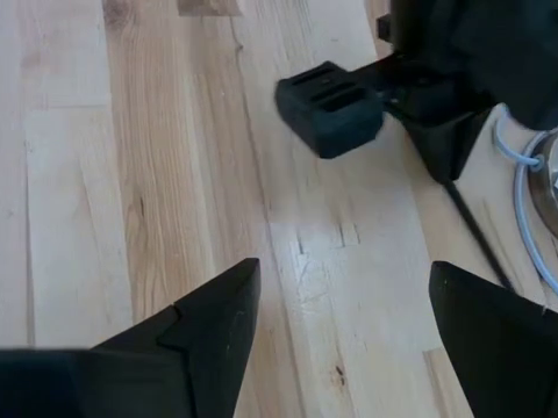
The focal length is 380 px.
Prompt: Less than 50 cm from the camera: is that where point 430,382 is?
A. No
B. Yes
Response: B

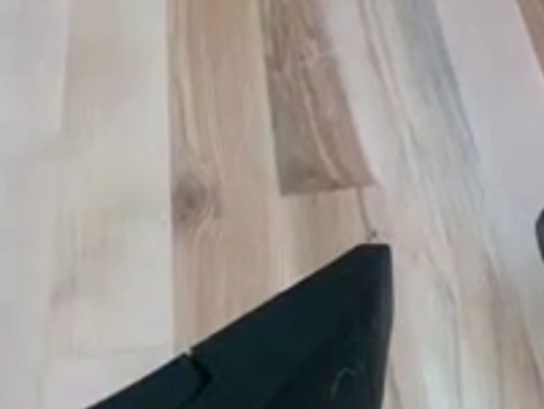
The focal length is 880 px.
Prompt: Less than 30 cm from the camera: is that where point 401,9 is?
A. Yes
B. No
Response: B

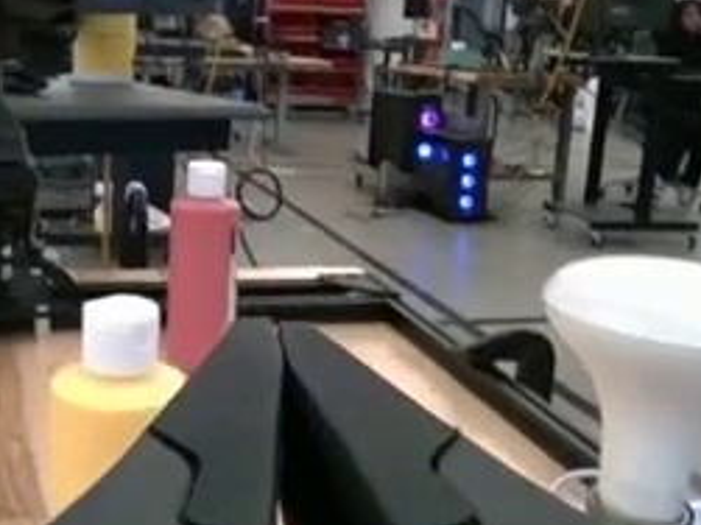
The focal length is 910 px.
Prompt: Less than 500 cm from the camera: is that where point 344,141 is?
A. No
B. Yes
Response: A

